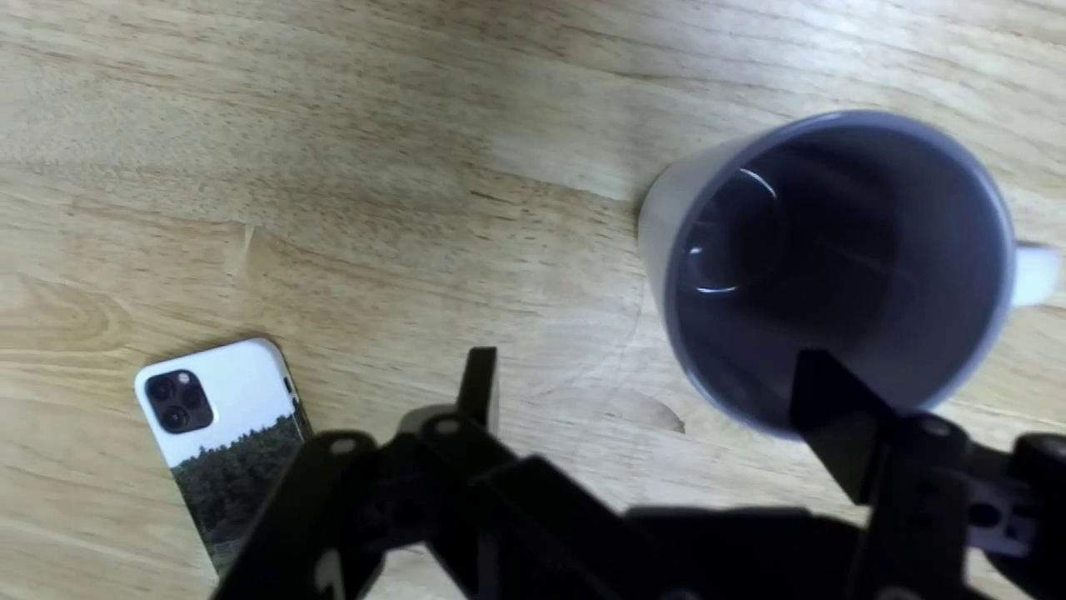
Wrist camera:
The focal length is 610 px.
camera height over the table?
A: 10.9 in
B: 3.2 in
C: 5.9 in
A

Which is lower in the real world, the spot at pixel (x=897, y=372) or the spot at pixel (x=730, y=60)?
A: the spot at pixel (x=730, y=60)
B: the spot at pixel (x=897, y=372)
A

